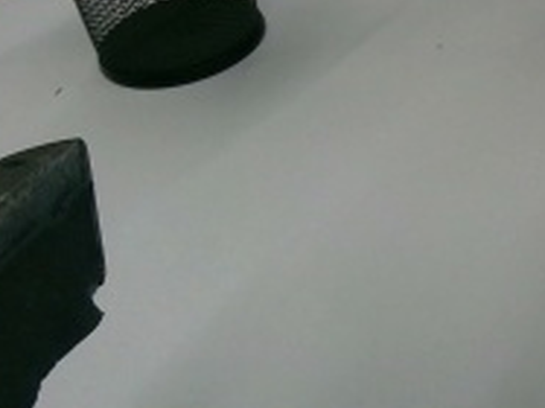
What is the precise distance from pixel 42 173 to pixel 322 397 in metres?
0.10

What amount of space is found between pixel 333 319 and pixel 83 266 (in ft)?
0.32

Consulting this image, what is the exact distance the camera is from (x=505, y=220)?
19.3cm

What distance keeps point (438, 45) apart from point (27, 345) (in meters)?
0.24

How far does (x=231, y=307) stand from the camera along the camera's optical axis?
0.625 feet

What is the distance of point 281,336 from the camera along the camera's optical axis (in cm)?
17.9

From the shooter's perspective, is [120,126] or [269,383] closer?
[269,383]

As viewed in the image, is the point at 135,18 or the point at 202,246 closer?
the point at 202,246

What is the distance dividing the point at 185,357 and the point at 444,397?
7.2 cm

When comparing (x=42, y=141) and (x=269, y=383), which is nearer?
(x=269, y=383)

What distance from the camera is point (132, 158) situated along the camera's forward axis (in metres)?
0.26

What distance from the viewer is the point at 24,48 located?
0.35 meters

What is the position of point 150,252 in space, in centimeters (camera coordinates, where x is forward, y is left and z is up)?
(21.5, 4.0, -1.6)

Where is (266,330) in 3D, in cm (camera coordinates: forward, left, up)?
(18.2, 0.1, -3.6)

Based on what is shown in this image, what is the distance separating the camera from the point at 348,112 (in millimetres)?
251

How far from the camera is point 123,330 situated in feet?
0.63

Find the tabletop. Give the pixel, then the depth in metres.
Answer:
(453,65), 0.261 metres

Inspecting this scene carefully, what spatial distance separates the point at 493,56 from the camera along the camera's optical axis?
0.26 m
